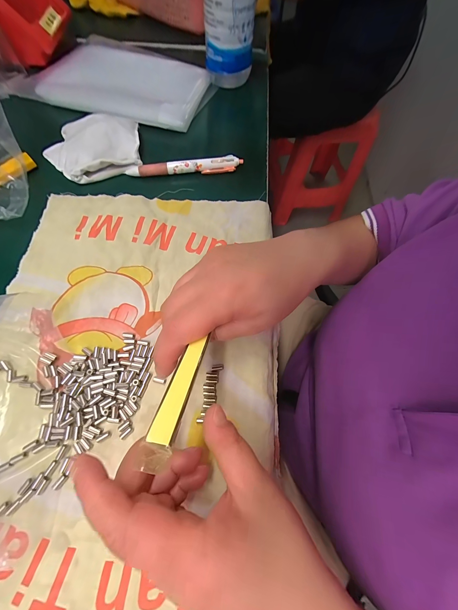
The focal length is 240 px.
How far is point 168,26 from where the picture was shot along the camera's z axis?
0.462m

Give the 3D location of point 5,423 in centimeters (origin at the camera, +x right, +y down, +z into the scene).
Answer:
(-17.9, 9.5, 19.5)

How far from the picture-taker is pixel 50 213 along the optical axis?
0.276 metres

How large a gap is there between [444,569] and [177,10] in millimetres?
749

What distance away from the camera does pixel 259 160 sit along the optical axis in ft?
1.065

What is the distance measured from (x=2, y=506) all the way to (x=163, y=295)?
0.193 metres

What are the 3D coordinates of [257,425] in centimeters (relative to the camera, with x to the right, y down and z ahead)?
(2.4, 10.0, 20.0)

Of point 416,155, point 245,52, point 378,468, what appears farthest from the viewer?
point 416,155

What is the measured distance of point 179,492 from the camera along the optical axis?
0.525 feet

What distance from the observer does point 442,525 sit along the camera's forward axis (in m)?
0.142

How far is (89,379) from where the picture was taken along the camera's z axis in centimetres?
20.5

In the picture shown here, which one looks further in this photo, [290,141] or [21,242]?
[290,141]

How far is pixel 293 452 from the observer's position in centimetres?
32.4

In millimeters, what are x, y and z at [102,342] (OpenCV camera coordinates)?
(-117, 34, 224)

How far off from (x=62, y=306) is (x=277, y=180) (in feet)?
3.414

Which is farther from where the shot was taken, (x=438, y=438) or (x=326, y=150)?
(x=326, y=150)

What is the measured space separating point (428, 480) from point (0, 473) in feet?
0.976

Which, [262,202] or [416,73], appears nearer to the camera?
[262,202]

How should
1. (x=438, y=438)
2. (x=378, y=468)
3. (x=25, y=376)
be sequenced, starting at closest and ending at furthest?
(x=438, y=438), (x=378, y=468), (x=25, y=376)

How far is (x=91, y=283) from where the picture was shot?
24.6 cm

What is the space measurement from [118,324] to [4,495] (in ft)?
0.470

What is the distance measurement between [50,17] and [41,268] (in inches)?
17.33

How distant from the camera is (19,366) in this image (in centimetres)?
21.2
